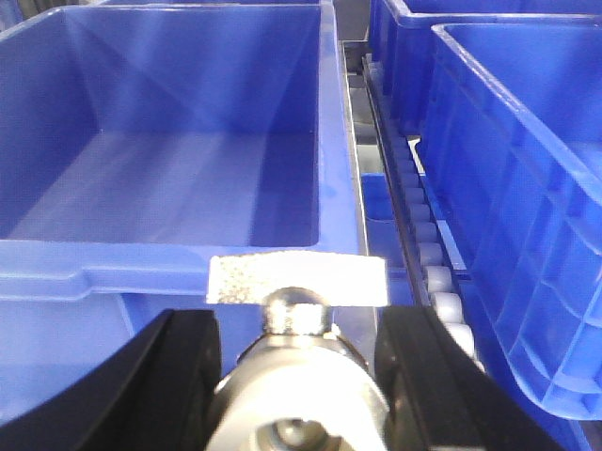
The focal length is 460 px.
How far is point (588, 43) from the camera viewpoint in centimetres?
54.6

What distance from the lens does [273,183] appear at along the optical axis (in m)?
0.551

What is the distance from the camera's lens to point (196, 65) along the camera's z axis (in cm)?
61.9

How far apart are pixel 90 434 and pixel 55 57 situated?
0.604m

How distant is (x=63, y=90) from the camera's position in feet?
1.930

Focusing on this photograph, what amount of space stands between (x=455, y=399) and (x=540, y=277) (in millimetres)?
260

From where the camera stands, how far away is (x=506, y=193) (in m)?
0.351

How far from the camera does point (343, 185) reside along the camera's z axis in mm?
238

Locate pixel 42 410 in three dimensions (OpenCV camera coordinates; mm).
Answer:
(-38, 31, 72)

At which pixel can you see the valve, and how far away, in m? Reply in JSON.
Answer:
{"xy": [299, 375], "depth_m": 0.091}

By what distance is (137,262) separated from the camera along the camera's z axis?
0.666 feet

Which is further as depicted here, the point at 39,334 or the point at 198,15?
the point at 198,15

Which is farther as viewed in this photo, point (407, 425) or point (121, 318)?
point (121, 318)

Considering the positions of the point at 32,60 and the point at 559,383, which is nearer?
the point at 559,383

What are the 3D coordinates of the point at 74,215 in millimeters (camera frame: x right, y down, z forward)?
(-231, 11, 508)

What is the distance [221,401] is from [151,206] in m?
0.451

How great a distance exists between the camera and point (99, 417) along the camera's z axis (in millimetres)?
69

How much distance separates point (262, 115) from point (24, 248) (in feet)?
1.518
